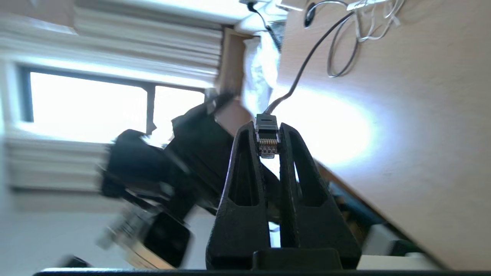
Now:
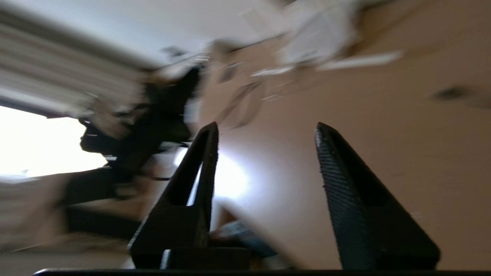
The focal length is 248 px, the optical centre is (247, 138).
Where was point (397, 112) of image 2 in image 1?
out of view
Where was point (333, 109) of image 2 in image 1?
[473, 38]
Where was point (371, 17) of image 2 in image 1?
out of view
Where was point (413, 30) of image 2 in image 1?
out of view
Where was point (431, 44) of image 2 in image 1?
out of view
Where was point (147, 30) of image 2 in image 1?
out of view
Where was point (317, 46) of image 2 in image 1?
out of view
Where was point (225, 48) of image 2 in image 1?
out of view
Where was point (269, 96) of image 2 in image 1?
[366, 33]
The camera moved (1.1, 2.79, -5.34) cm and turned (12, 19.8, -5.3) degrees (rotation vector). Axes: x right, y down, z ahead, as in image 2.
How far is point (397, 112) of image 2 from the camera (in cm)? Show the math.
In image 1: out of view, so can't triangulate
Depth: about 41.2 cm
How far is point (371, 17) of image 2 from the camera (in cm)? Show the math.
In image 1: out of view, so can't triangulate
Depth: about 50.0 cm
